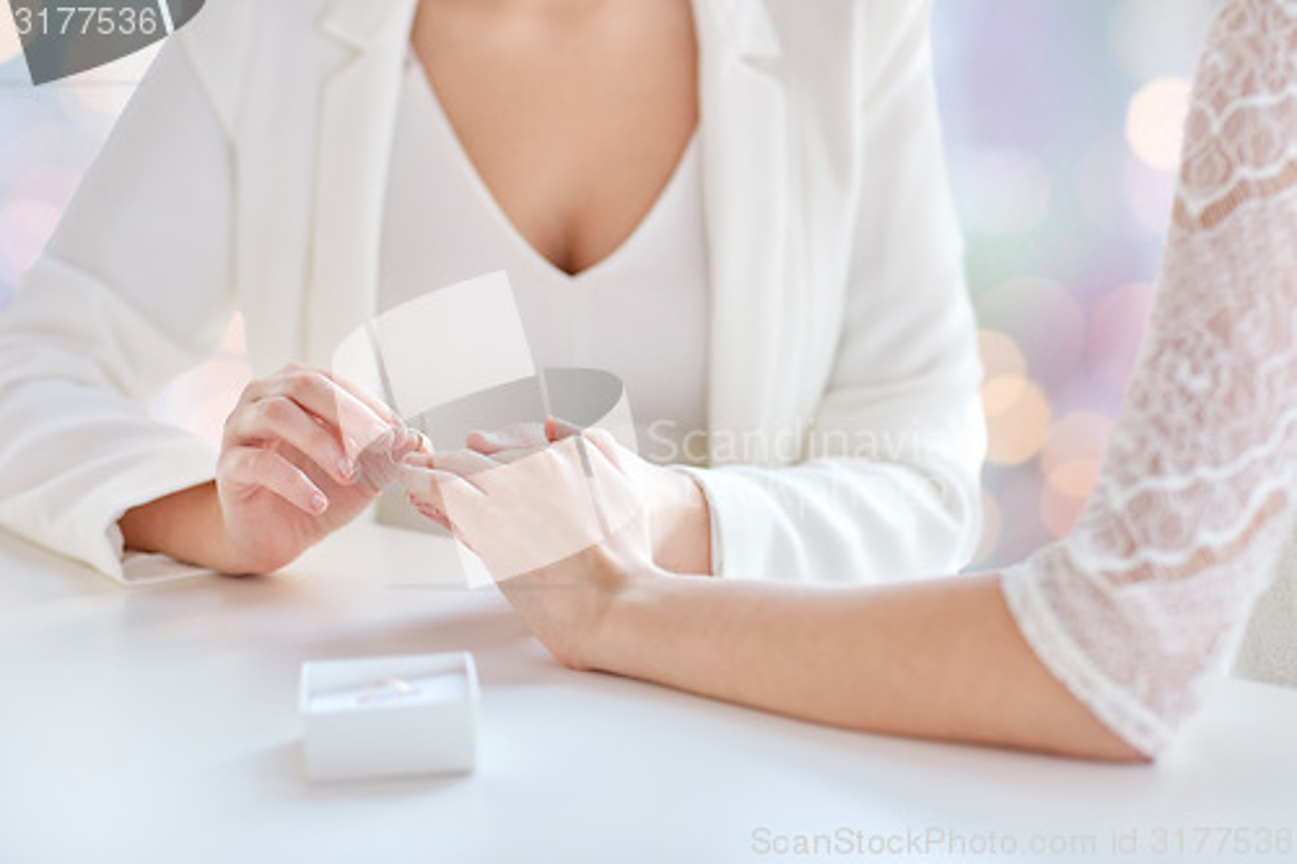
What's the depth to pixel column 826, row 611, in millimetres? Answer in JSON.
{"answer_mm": 862}
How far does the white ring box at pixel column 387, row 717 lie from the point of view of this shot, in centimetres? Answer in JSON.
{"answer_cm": 78.4}
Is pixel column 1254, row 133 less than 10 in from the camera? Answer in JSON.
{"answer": false}
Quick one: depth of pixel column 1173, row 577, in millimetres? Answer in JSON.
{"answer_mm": 793}
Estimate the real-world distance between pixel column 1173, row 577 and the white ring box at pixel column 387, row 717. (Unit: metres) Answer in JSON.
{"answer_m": 0.298}
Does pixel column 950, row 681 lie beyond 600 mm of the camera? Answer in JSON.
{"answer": true}
